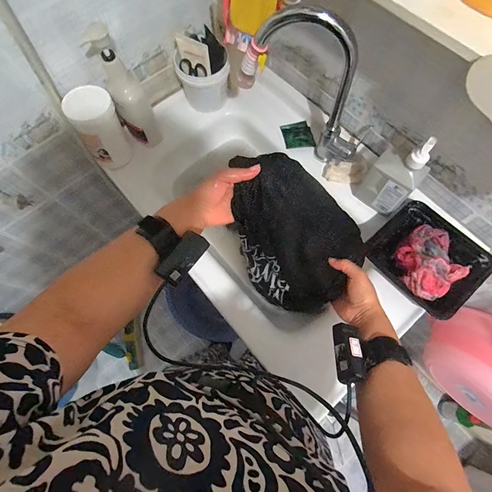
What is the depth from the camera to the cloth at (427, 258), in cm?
55.1
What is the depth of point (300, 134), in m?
0.735
